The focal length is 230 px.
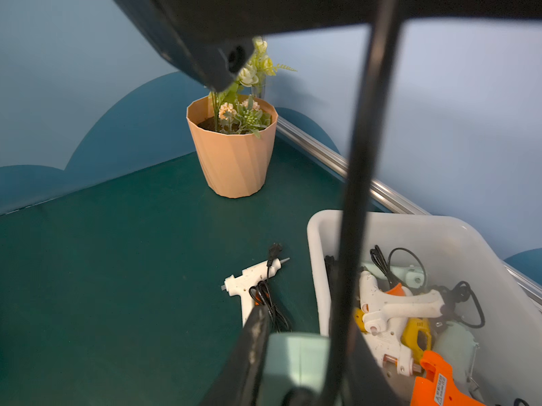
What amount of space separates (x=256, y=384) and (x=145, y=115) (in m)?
0.682

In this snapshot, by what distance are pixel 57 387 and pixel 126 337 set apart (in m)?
0.080

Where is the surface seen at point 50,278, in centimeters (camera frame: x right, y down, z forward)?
(-38.0, 12.1, 43.7)

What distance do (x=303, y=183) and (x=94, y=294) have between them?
500 mm

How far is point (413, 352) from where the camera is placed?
314 millimetres

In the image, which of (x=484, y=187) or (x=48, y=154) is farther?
(x=48, y=154)

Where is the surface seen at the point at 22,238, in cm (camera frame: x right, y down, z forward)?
(-48.0, 6.4, 49.2)

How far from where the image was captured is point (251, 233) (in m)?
0.524

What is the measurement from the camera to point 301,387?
6.9 cm

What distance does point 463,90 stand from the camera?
36.3 centimetres

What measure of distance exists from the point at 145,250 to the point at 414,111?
606mm

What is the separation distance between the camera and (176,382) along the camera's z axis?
340mm

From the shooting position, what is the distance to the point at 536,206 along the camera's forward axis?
34.4 centimetres

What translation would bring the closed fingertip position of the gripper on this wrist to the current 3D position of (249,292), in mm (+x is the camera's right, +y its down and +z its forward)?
(-45, 98, 311)

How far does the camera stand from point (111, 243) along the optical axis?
491mm

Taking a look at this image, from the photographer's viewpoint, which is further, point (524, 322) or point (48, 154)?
point (48, 154)

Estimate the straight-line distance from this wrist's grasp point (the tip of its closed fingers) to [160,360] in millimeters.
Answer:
351

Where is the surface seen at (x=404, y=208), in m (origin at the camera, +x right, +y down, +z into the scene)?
(0.313, 0.011, 0.507)

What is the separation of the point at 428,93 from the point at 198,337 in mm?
574

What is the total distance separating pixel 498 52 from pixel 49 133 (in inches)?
34.01

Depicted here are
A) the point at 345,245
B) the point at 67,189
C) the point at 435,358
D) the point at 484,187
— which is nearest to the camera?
the point at 345,245

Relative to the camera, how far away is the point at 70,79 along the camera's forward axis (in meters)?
0.503

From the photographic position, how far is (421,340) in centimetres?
32.6

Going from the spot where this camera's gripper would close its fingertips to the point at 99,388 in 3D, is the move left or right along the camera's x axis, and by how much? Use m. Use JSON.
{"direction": "left", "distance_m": 0.234}

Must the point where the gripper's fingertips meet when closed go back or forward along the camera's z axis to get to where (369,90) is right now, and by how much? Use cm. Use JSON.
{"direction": "back", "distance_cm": 4.5}

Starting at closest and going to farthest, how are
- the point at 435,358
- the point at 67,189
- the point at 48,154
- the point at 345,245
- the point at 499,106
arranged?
the point at 345,245, the point at 435,358, the point at 499,106, the point at 48,154, the point at 67,189

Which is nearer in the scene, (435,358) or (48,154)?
(435,358)
